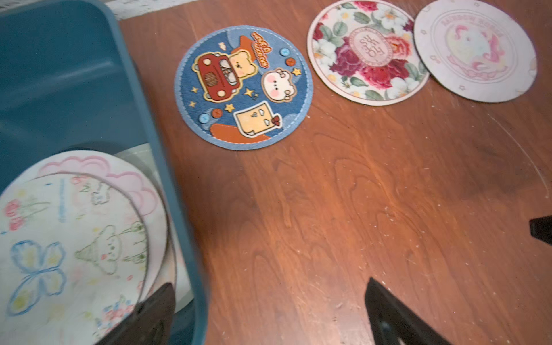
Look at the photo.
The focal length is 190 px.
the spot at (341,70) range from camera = 27.2 cm
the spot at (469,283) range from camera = 20.8 cm
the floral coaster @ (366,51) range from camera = 28.1 cm
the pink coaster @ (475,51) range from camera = 28.3 cm
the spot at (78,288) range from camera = 17.7 cm
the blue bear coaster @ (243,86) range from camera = 26.2 cm
